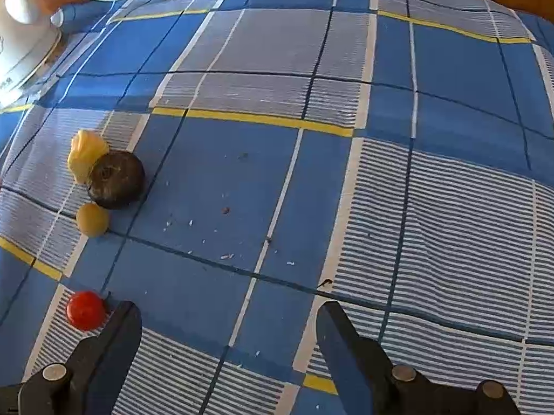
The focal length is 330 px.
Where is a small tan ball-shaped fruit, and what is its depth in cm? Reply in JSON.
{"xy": [93, 221], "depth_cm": 21.7}
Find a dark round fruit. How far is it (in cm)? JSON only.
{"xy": [116, 177], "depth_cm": 22.0}
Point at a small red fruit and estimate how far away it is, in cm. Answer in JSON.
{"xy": [87, 313], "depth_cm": 18.5}
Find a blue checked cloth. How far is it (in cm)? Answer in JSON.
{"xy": [431, 160], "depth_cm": 18.2}
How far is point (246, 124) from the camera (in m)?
0.234
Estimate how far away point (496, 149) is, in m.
0.169
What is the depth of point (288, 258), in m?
0.185
